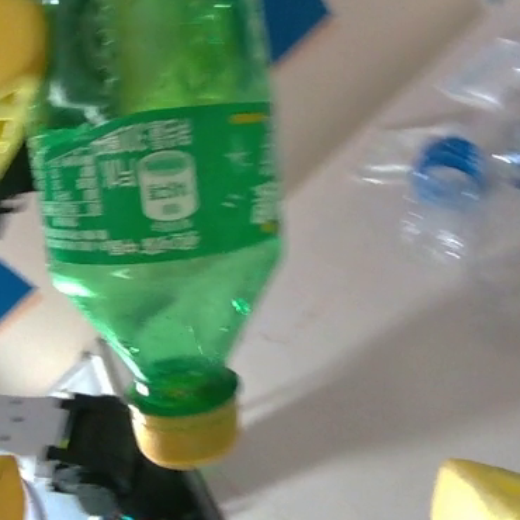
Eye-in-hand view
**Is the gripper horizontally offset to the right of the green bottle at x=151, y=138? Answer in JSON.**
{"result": true}

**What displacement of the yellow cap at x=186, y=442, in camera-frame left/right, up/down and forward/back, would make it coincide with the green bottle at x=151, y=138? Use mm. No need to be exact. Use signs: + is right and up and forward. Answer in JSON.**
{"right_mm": -5, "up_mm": 72, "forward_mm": -39}

